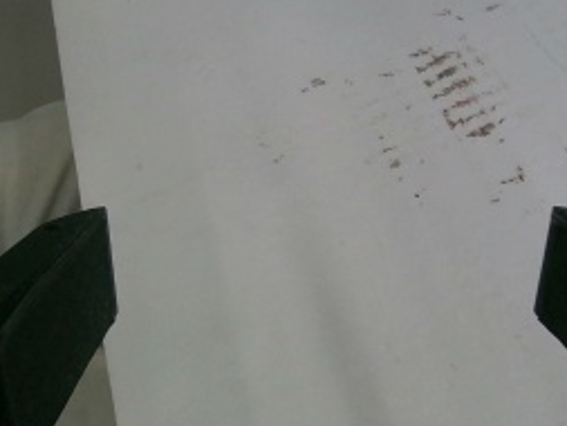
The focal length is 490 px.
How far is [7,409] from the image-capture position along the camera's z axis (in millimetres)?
63

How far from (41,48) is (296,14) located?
113.8 cm

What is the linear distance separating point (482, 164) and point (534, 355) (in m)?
0.103

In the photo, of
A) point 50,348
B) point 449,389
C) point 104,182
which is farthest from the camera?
point 104,182

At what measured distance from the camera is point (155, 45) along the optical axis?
33.7 cm

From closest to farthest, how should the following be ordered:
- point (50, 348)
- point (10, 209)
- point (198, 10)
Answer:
point (50, 348) → point (198, 10) → point (10, 209)

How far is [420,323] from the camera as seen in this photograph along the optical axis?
244mm

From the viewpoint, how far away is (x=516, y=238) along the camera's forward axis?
0.254 meters

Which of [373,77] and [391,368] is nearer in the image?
[391,368]

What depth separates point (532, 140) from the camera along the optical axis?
27.4cm

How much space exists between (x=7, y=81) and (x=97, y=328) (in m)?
1.349

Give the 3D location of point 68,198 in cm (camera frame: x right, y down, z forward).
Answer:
(-21.9, -1.5, 49.2)

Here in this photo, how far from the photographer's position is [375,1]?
328mm

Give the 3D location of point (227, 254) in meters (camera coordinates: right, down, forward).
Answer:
(-0.031, 0.023, 0.271)

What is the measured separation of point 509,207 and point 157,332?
0.653 ft

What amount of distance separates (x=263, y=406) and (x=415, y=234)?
0.386 feet

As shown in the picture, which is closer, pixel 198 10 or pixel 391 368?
pixel 391 368

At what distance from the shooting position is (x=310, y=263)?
0.863 feet

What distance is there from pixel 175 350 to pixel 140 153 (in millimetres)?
124

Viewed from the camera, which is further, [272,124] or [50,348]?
[272,124]

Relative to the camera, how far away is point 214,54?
32.7cm

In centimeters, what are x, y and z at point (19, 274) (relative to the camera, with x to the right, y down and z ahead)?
(-3.9, 0.9, 7.1)

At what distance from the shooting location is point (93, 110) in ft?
1.056
